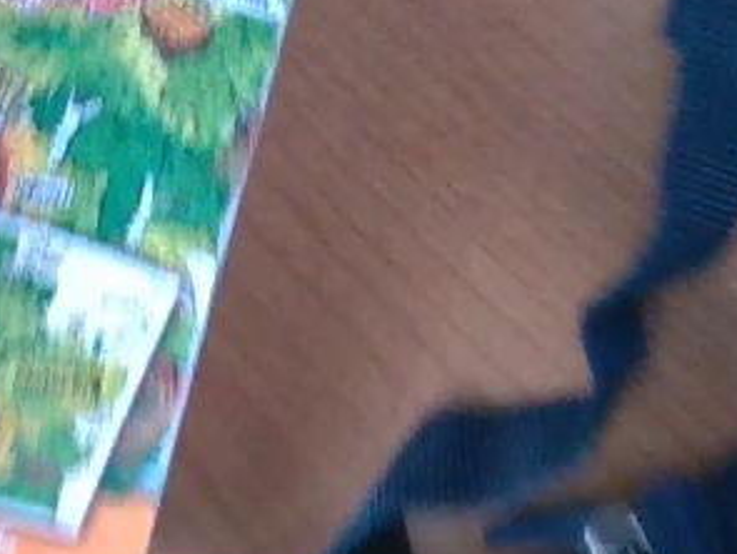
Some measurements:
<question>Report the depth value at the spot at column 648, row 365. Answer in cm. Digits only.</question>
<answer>15.8</answer>
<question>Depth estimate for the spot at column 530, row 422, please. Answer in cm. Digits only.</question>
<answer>16.1</answer>
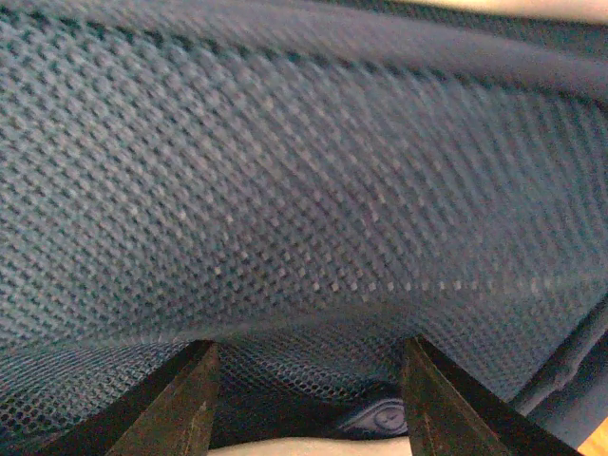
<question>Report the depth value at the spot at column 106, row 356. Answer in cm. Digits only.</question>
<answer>9.1</answer>
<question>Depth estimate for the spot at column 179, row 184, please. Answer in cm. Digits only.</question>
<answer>7.2</answer>
